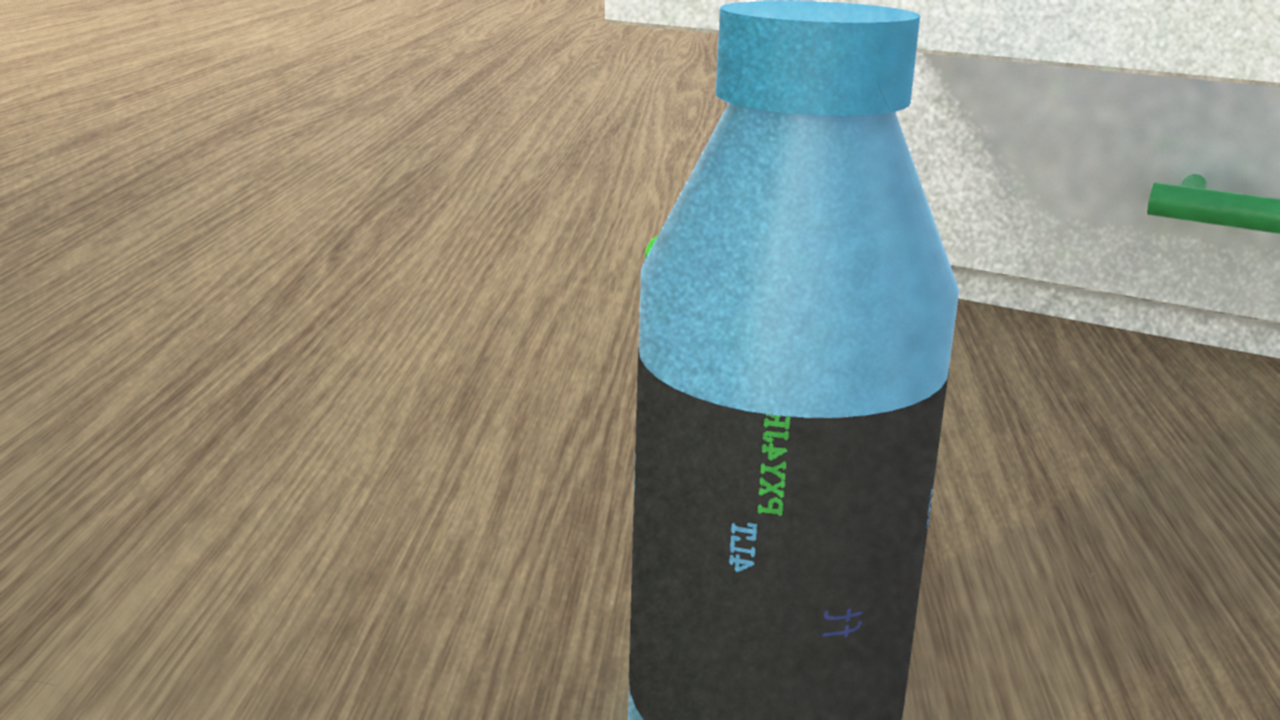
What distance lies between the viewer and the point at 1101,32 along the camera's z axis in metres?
0.239

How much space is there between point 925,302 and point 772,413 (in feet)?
0.093

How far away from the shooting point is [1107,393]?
15.79 inches

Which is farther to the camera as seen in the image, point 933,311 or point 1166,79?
point 1166,79

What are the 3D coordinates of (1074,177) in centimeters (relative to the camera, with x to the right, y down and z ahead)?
(15.8, -6.7, 44.0)

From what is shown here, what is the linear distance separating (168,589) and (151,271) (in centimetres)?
24.9

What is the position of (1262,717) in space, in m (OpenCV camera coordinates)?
(0.127, 0.073, 0.246)

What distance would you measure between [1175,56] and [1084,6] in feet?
0.066

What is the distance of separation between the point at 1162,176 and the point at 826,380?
0.987 ft

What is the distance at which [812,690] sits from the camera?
0.649 ft

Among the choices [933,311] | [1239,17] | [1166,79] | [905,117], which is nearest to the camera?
[933,311]

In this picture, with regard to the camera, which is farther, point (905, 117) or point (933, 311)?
point (905, 117)

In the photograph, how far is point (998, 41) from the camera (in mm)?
249

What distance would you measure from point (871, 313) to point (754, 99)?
3.6cm

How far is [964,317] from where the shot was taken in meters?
0.467

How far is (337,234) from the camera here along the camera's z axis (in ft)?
1.799

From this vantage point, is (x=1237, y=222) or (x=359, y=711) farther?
(x=1237, y=222)

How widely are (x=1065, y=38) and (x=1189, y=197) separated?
6.88 inches

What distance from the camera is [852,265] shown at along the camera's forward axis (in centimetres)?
17.5

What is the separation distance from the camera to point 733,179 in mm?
180

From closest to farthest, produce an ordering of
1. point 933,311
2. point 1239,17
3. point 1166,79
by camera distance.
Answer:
1. point 933,311
2. point 1239,17
3. point 1166,79

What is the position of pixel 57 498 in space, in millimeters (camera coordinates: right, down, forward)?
(-153, 36, 316)

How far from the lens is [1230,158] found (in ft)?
1.353
